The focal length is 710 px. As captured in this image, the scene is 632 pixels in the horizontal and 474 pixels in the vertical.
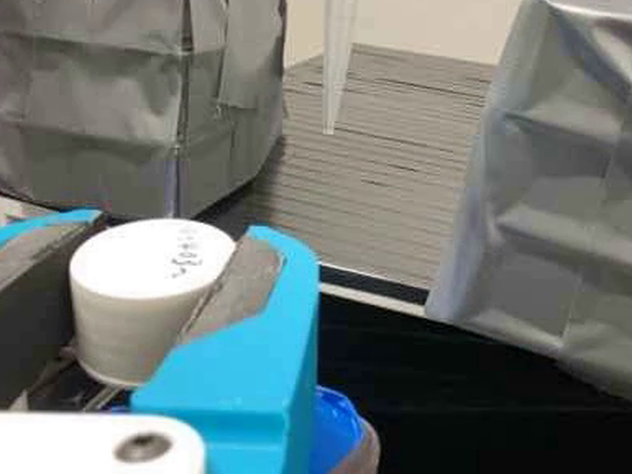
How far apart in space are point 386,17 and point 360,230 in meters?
0.530

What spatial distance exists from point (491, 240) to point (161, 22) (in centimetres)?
14.7

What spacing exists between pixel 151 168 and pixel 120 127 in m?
0.020

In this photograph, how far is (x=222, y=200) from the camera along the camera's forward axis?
34.2cm

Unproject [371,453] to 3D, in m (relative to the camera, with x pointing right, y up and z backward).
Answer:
(0.018, -0.068, -0.230)

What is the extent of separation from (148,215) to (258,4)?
0.108 m

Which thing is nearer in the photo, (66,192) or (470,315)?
(470,315)

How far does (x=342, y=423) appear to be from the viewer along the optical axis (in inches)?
9.08

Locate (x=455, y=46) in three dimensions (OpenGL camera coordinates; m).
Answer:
(0.154, 0.210, -0.767)

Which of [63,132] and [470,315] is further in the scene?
[63,132]

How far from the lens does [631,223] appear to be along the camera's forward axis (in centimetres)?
20.8

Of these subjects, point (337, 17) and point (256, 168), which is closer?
point (337, 17)

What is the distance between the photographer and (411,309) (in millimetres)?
279

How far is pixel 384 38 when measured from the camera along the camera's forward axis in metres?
0.799

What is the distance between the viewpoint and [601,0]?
7.58 inches

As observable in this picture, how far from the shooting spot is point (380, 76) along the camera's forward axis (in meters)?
0.642

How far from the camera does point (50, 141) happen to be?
1.001ft

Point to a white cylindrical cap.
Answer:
(148,287)
